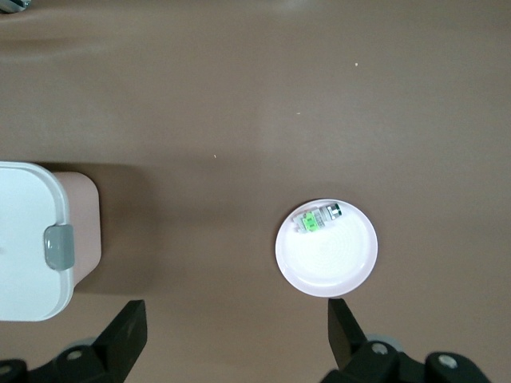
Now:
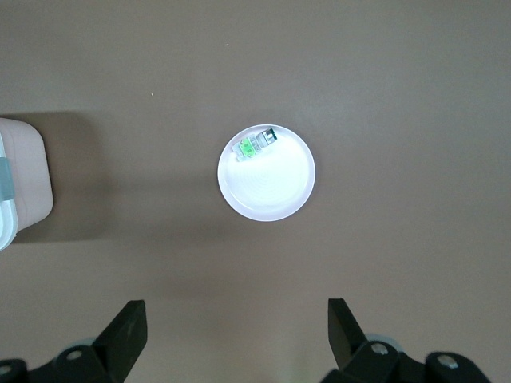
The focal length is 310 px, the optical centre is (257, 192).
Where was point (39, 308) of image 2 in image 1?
hidden
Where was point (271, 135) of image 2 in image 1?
[336, 211]
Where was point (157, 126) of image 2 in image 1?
[217, 189]
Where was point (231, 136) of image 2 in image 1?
[292, 206]
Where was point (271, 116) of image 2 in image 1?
[335, 190]
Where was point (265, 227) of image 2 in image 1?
[317, 300]
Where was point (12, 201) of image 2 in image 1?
[71, 268]
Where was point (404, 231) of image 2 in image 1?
[463, 319]
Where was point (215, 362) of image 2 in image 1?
out of view
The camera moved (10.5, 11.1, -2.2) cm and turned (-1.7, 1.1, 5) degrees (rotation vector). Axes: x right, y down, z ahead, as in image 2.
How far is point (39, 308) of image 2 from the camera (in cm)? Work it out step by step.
Match in image 1: hidden, so can't triangulate
Estimated depth ≈ 66.2 cm
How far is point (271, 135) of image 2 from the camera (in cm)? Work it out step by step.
Match in image 1: (336, 211)
Lens distortion: small
Without the rotation = (336, 211) rotated by (1.7, -1.1, -5) degrees = (331, 195)
Shift in x = 331 - 271 = 60 px
Pixels from centre = 331 - 257 = 74 px
Depth = (focal length · move right - pixels from centre · move ahead) / shift = (310 · 10.5 - 74 · (-2.2)) / 60 = (3255 - (-162.8)) / 60 = 3417.8 / 60 = 57.0 cm
